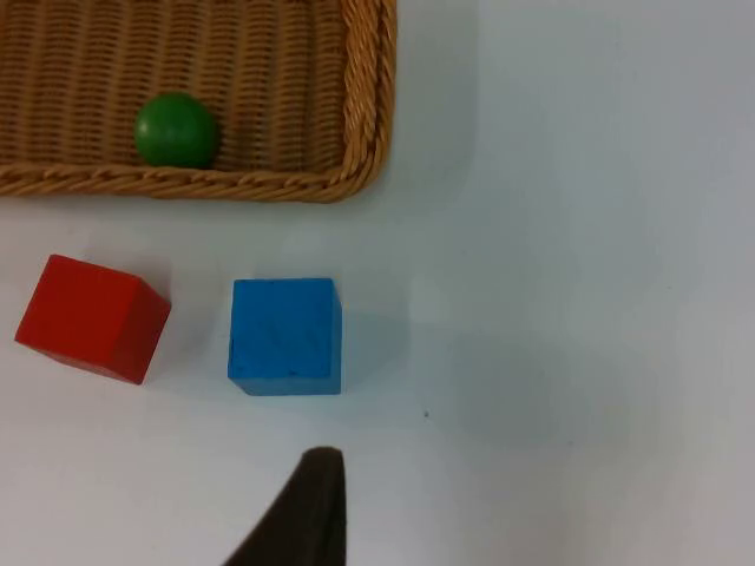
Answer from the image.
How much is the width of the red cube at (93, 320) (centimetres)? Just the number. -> 6.6
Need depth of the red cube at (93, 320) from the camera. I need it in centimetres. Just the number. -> 35.2
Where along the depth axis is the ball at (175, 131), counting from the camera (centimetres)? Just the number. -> 38.1
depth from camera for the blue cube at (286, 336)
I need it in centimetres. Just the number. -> 34.1
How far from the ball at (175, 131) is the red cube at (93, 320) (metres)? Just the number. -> 0.108
